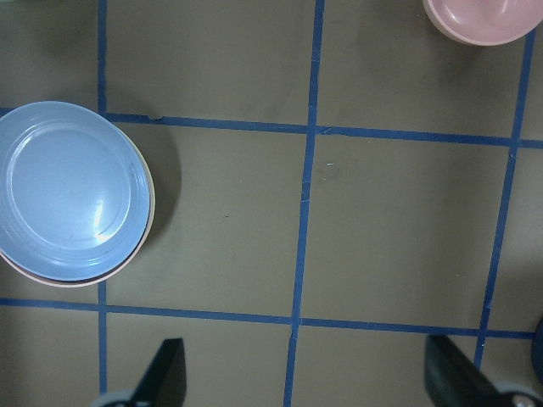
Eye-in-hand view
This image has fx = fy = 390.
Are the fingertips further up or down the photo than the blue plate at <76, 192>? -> Down
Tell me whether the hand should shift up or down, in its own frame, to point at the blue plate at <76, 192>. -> Up
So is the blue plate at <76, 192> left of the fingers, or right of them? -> Left
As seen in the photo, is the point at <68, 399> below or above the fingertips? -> Below
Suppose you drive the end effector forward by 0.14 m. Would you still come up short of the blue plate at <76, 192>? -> Yes
